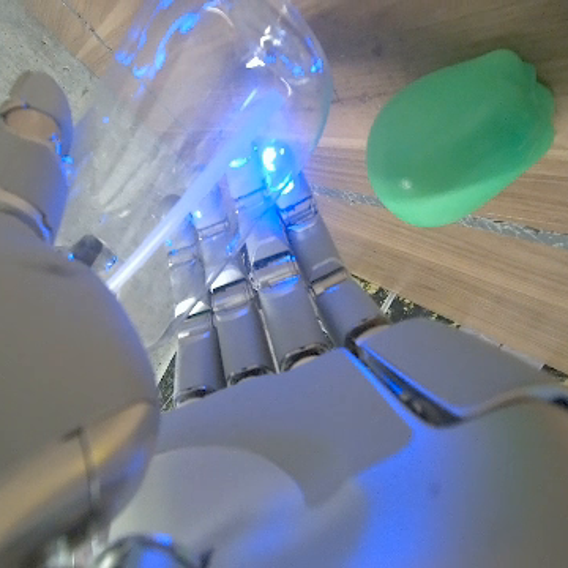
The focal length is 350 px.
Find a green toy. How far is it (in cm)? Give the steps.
Location: (461, 136)
Edges: (417, 80), (500, 191)
Size in pixels = sqrt((500 - 417)^2 + (191 - 80)^2) = 139 px
Physical size ≈ 6.3 cm
Depth = focal length * physical size / size in pixels = 350 * 6.3 / 139 = 15.9 cm
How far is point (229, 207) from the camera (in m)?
0.13
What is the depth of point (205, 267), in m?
0.13
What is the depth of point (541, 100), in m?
0.15
